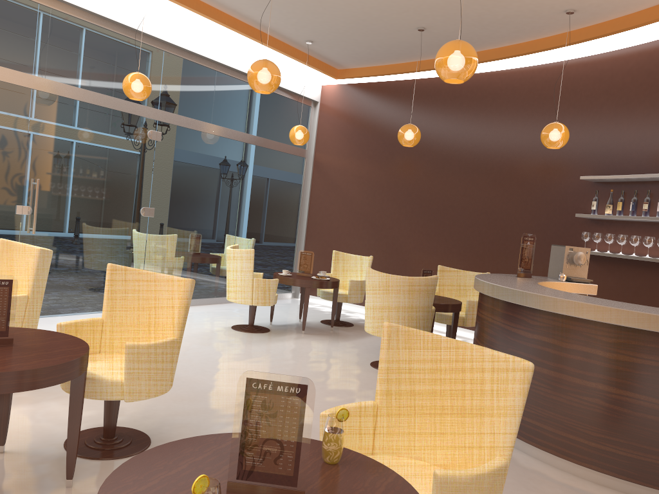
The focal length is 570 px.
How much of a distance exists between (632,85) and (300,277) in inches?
177

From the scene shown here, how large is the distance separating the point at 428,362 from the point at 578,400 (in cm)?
165

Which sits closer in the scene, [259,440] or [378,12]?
[259,440]

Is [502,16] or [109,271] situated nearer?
[109,271]

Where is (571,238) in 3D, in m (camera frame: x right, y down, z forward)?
(3.00, -0.10, 7.06)

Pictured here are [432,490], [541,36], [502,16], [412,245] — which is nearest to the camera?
[432,490]

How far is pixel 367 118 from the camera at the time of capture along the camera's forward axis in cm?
948

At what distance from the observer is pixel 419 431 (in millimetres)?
2441

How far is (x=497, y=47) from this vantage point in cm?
771

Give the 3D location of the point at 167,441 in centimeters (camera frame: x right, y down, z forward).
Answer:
(-98, 118, 346)

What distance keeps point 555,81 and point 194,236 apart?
531cm

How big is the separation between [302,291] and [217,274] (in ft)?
4.97

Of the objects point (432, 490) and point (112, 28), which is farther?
point (112, 28)

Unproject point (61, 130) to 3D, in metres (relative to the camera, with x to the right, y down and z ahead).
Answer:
(-3.01, -1.31, 6.40)

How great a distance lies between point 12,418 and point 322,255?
6.71m

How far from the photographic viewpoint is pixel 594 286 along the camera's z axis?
17.9 ft

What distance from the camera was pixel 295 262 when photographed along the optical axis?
33.2ft

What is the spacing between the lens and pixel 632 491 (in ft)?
11.1

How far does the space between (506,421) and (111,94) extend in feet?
20.7

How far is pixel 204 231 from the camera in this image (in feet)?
27.3

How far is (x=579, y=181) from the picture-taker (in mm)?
7027

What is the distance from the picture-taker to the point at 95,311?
276 inches

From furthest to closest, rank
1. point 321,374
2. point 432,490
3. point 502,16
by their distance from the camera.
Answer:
1. point 502,16
2. point 321,374
3. point 432,490
